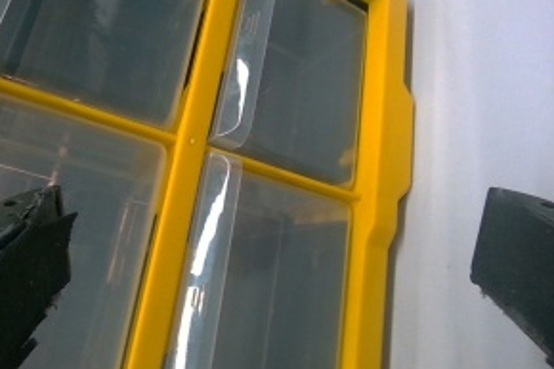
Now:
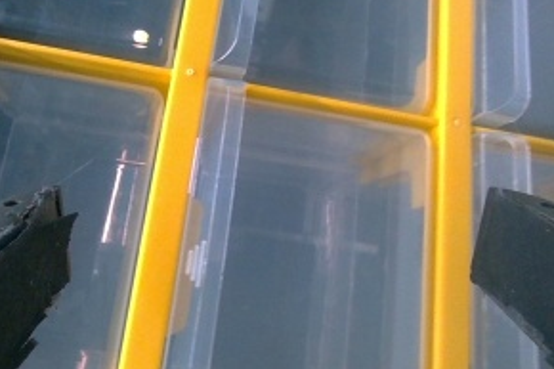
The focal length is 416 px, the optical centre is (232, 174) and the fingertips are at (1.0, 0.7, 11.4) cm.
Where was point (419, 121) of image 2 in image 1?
[159, 135]
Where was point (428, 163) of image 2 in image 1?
[162, 174]
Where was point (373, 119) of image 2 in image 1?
[116, 127]
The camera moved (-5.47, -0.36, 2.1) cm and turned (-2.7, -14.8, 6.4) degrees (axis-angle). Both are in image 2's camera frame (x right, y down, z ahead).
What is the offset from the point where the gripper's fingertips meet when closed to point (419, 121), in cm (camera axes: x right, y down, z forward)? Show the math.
In image 1: (159, 135)
Lens distortion: small
With the camera's turn undone = (159, 135) rotated by (2.7, 14.8, -6.4) degrees = (262, 118)
Shift in x = 262 - 419 = -157 px
Pixels from centre = 262 - 232 = 30 px
Depth = (focal length * move right - pixels from centre * move ahead) / shift = (416 * (-5.47) - 30 * 2.1) / (-157) = (-2275.52 - 63) / (-157) = -2338.52 / (-157) = 14.9 cm
Right of the camera = (x - centre x) * depth / focal length = (419 - 232) * 14.9 / 416 = 6.7 cm
Down from the camera = (y - centre y) * depth / focal length = (121 - 174) * 14.9 / 416 = -1.9 cm
From the fingertips = (right, down, depth) - fingertips = (6.7, -1.9, 14.9) - (1.0, 0.7, 11.4) = (5.7, -2.6, 3.5) cm
Between the fingers? no
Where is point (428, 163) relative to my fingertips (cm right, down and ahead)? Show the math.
In image 1: (162, 174)
Lens distortion: small
With the camera's turn undone = (162, 174) rotated by (2.7, 14.8, -6.4) degrees = (269, 156)
Shift in x = 269 - 428 = -159 px
Pixels from centre = 269 - 232 = 37 px
Depth = (focal length * move right - pixels from centre * move ahead) / shift = (416 * (-5.47) - 37 * 2.1) / (-159) = (-2275.52 - 77.7) / (-159) = -2353.22 / (-159) = 14.8 cm
Right of the camera = (x - centre x) * depth / focal length = (428 - 232) * 14.8 / 416 = 7.0 cm
Down from the camera = (y - centre y) * depth / focal length = (163 - 174) * 14.8 / 416 = -0.4 cm
From the fingertips = (right, down, depth) - fingertips = (7.0, -0.4, 14.8) - (1.0, 0.7, 11.4) = (6.0, -1.1, 3.4) cm
Between the fingers? no
